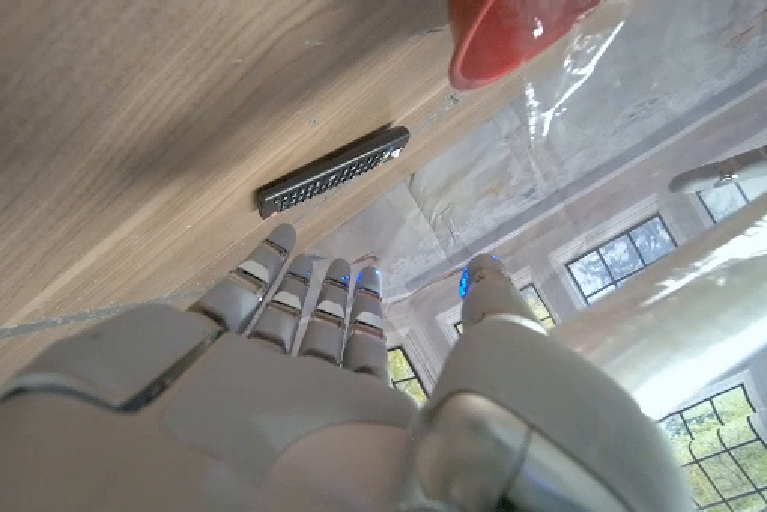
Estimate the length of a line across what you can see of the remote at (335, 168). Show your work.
True size ~ 16.5 cm
Opposite edges: (258, 206), (408, 133)
Apparent size = sqrt((408 - 258)**2 + (206 - 133)**2) = 167 px
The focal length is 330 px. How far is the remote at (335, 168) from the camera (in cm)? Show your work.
Depth = focal length * true size / apparent size = 330 * 16.5 / 167 = 32.6 cm
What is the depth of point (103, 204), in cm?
18.7
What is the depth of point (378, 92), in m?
0.268
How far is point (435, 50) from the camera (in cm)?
26.5
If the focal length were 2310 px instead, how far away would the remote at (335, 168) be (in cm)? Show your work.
Depth = focal length * true size / apparent size = 2310 * 16.5 / 167 = 228.2 cm
